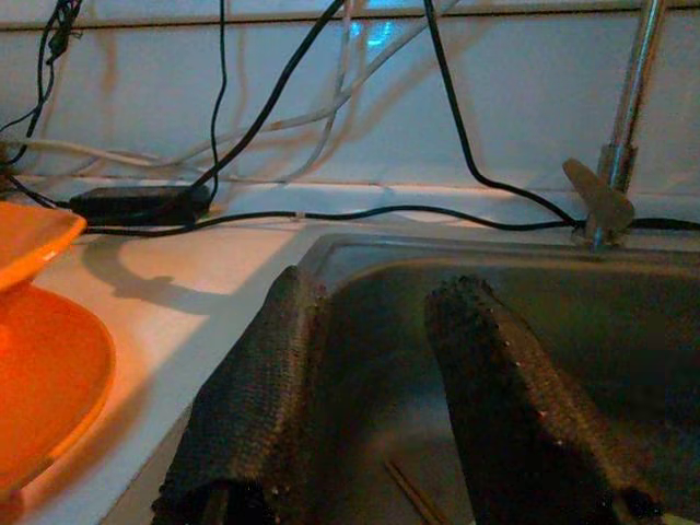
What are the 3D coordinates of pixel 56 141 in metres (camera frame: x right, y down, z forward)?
(-0.334, -0.131, 0.492)

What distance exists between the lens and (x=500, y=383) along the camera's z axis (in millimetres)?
69

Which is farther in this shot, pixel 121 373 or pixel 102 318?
pixel 102 318

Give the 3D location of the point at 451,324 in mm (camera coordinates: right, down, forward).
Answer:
(21, 14, 89)

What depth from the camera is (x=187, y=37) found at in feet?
1.405

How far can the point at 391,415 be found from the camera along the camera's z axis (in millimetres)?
355

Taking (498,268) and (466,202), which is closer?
(498,268)

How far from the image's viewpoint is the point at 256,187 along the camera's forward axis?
0.458m

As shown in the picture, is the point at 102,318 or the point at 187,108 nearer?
the point at 102,318

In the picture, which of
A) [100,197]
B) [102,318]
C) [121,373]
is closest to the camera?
[121,373]

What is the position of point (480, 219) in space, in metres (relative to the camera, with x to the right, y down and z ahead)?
(0.126, -0.035, 0.412)

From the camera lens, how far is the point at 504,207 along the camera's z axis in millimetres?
412

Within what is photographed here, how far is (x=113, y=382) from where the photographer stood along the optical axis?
19.9cm

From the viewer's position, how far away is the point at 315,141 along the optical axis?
0.448 metres

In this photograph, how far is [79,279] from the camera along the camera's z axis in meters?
0.318

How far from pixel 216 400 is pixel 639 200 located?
0.445m

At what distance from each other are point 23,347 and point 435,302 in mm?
213

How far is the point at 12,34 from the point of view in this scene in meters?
0.457

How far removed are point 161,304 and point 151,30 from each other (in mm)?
312

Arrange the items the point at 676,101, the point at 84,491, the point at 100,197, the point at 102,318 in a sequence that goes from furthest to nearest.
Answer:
1. the point at 100,197
2. the point at 676,101
3. the point at 102,318
4. the point at 84,491

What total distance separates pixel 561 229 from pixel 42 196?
55.6cm

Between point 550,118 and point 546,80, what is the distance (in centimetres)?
3.4

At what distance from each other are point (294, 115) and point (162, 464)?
1.185ft
